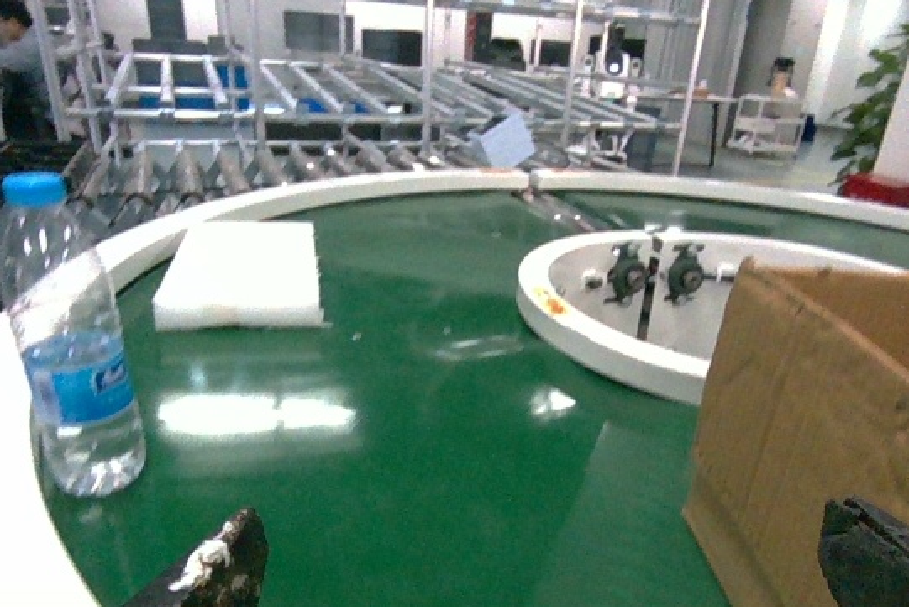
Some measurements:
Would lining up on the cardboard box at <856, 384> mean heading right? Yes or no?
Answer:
Yes.
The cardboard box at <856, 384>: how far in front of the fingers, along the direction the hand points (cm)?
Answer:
18.5
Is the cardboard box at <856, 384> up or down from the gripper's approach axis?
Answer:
down
